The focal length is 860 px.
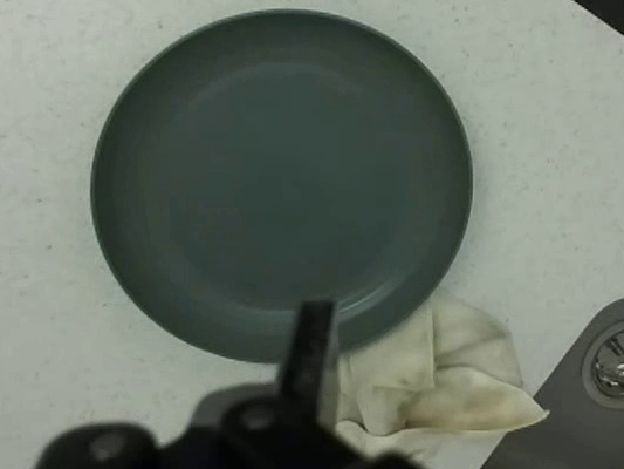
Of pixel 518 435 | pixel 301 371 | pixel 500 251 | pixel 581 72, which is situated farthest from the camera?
pixel 518 435

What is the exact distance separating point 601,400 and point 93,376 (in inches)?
16.35

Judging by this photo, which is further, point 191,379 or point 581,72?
point 191,379

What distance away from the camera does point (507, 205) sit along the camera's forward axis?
0.630 metres

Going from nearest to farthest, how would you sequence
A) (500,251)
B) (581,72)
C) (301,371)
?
1. (301,371)
2. (581,72)
3. (500,251)

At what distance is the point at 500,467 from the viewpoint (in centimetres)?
73.8

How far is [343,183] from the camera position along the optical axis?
1.986ft

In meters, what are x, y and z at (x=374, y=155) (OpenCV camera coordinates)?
(0.044, -0.055, 0.598)

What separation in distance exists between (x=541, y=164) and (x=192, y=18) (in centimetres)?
26.7

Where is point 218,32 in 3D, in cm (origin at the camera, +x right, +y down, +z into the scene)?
(-5.8, -12.8, 54.8)

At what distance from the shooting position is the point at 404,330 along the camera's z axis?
0.633 metres

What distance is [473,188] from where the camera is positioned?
1.963 ft

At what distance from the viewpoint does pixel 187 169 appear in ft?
1.934

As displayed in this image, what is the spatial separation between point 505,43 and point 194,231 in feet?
0.823

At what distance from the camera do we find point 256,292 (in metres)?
0.630

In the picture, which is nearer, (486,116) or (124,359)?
(486,116)

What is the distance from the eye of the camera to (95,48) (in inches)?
22.04

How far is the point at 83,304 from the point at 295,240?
0.513ft

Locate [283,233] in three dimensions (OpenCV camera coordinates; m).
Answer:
(-0.019, -0.001, 0.616)

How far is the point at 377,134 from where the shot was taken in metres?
0.593

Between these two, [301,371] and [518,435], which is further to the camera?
[518,435]

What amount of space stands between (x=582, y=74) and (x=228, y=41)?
0.814 feet

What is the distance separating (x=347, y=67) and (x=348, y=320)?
18.5 centimetres
